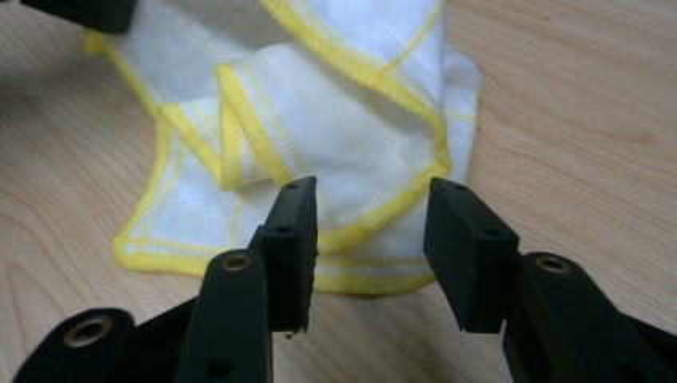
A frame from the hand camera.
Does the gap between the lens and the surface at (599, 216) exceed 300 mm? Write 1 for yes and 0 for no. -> 0
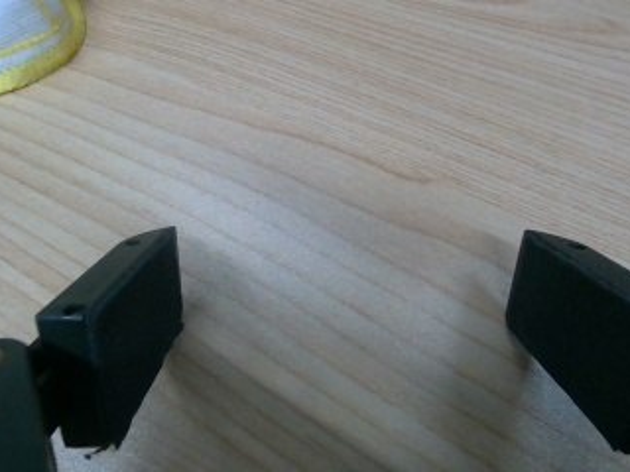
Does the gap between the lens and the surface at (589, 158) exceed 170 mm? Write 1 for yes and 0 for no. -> 0
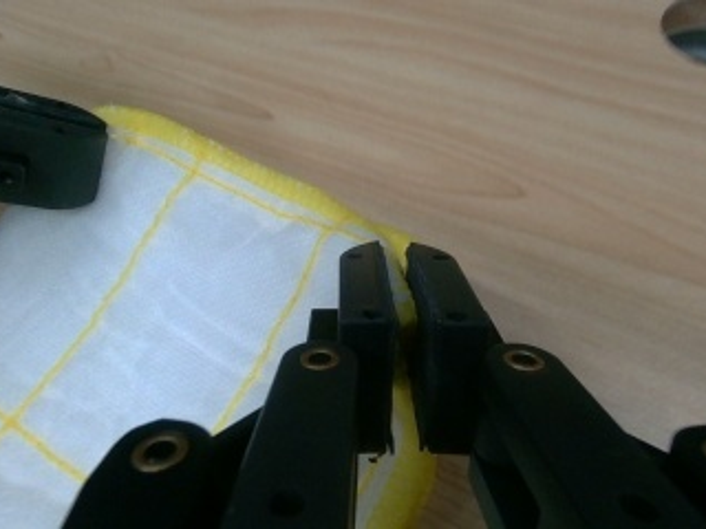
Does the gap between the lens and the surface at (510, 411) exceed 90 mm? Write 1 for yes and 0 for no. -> 0
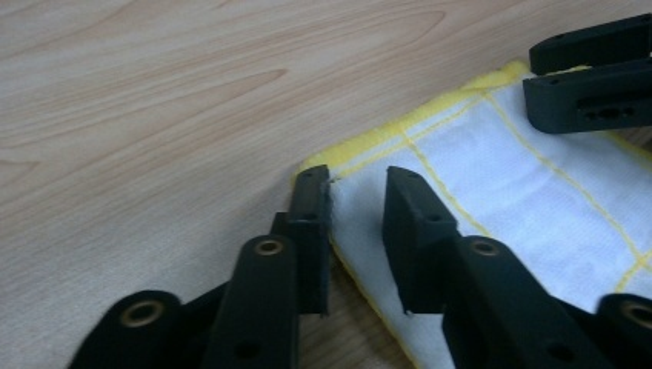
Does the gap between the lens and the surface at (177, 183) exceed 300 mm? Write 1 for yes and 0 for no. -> 0
